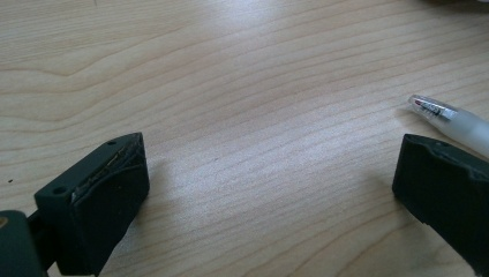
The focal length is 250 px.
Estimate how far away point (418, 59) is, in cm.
12.1
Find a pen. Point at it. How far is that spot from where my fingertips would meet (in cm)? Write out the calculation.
Where the fingertips would meet: at (266, 143), depth ≈ 11.2 cm
Pen: at (456, 121), depth ≈ 9.6 cm
Forward = object depth - fingertip depth = 9.6 - 11.2 = -1.6 cm
Right of the fingertips ≈ 7.2 cm
Down from the fingertips ≈ -0.8 cm
Distance = sqrt(forward^2 + right^2 + down^2) = sqrt((-1.6)^2 + 7.2^2 + (-0.8)^2) = 7.4 cm
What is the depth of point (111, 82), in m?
0.116
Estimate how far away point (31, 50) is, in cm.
12.4
